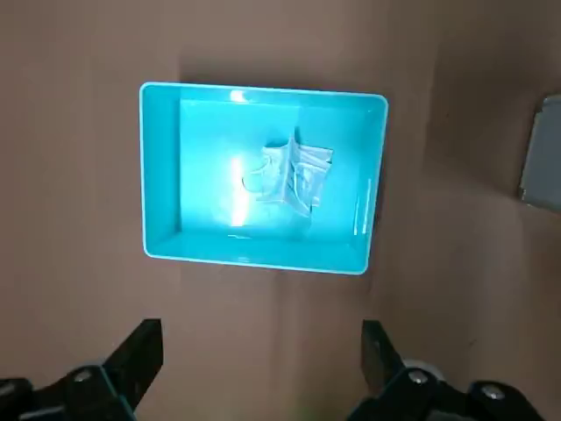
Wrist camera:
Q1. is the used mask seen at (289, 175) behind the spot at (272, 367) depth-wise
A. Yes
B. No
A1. B

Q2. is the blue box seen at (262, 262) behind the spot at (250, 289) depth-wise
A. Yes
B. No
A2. B

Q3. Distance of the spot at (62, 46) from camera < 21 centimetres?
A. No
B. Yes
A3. A

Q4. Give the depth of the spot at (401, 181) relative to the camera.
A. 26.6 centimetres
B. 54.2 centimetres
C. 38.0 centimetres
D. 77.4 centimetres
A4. B

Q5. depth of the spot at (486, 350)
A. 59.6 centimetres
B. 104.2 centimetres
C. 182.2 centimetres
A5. A

